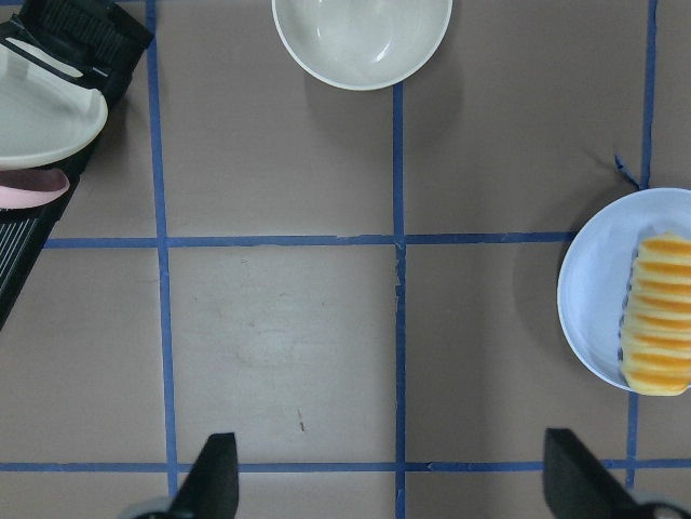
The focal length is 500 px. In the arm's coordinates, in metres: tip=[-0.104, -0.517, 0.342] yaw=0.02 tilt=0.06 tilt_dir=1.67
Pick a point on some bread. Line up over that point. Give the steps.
Bread: pixel (659, 314)
Where the gripper would land: (365, 299)
Gap right in the picture ~ 0.272 m
Gap up in the picture ~ -0.014 m
Picture right, in the arm's axes = (cos(yaw), sin(yaw)) = (cos(0.02), sin(0.02)) = (1.000, 0.020)
Picture up, in the arm's axes = (-sin(yaw), cos(yaw)) = (-0.020, 1.000)
Move = gap right * picture right + gap up * picture up = 0.272 * (1.000, 0.020) + (-0.014) * (-0.020, 1.000) = (0.272, -0.009) m
Target = tip + move = (-0.104, -0.517) + (0.272, -0.009) = (0.168, -0.526) m
Length of the move = sqrt(0.272**2 + (-0.009)**2) = 0.272 m
Lined up before moving (within 0.02 m)? 0.272 >= 0.02, so no
